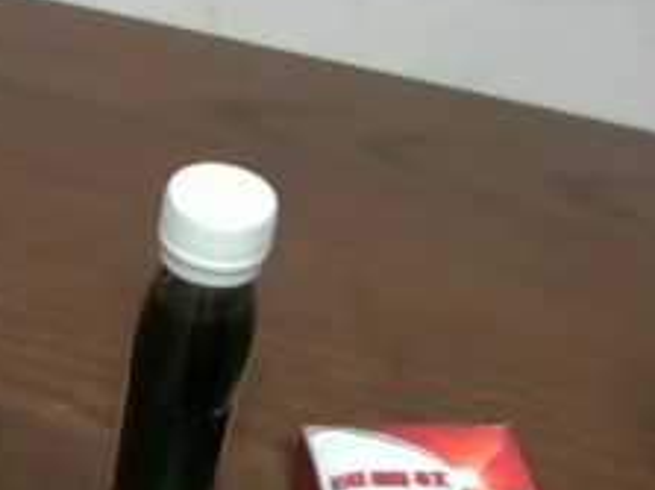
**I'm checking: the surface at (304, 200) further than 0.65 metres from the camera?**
no

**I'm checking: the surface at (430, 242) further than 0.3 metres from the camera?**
yes

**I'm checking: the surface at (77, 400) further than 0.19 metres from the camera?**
yes

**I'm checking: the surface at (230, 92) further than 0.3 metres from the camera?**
yes

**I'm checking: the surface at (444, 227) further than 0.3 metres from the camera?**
yes

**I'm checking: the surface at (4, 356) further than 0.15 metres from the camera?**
yes

